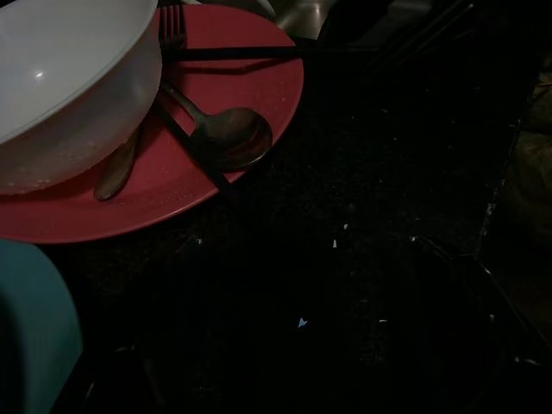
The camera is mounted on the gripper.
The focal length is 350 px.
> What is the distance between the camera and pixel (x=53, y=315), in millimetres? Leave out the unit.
133
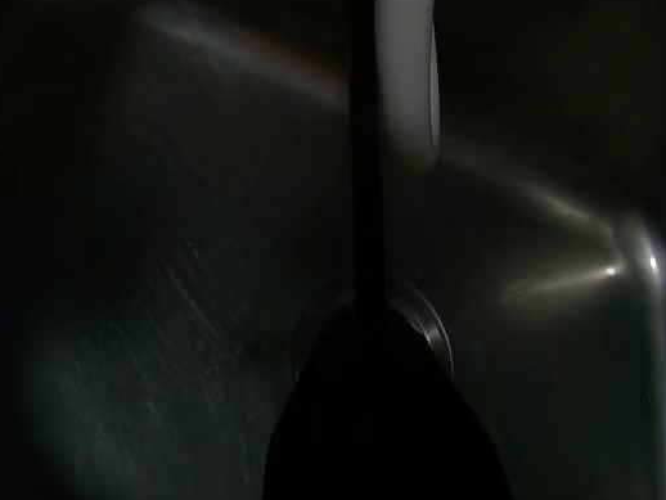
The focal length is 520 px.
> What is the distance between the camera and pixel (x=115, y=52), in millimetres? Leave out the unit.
253
